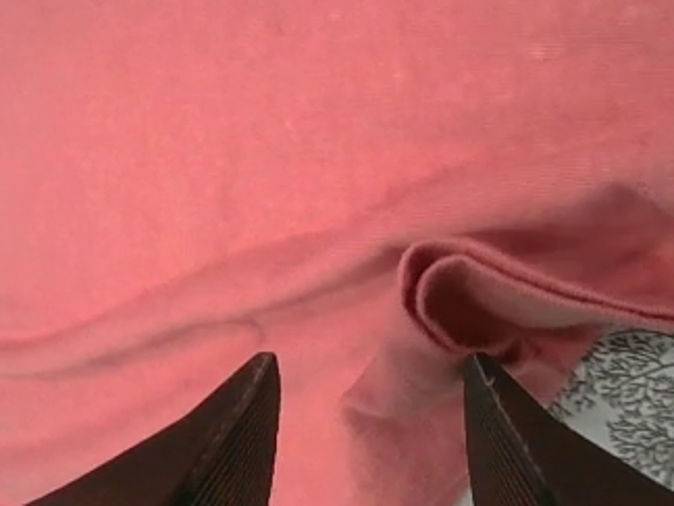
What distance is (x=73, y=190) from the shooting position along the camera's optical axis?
26.9 centimetres

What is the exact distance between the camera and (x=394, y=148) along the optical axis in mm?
185

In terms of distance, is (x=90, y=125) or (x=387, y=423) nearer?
(x=387, y=423)

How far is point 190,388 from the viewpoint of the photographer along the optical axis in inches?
10.00

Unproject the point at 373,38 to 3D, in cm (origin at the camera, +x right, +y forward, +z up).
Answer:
(0.8, 18.2, 4.8)

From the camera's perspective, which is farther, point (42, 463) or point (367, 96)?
point (42, 463)

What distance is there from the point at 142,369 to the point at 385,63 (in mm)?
138

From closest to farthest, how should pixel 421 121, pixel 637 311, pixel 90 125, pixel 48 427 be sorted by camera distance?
pixel 637 311
pixel 421 121
pixel 90 125
pixel 48 427

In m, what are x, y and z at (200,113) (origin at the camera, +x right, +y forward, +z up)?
(-0.037, 0.223, 0.038)

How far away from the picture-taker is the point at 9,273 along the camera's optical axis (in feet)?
1.01

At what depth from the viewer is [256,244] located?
221 mm

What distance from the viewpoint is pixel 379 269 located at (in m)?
0.19

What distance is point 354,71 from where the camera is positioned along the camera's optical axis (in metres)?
0.19

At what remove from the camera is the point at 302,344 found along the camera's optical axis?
21.7 cm

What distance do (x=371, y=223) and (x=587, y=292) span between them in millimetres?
57

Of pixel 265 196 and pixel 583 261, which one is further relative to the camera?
pixel 265 196

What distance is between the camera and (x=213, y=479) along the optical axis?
0.297 ft

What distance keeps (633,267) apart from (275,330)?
102 millimetres

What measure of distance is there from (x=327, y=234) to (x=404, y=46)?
50 mm

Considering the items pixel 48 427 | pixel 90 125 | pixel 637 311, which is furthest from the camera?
pixel 48 427

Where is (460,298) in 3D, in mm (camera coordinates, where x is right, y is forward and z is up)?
(24, 159, -9)

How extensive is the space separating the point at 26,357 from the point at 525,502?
0.858 ft

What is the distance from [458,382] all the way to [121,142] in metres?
0.13
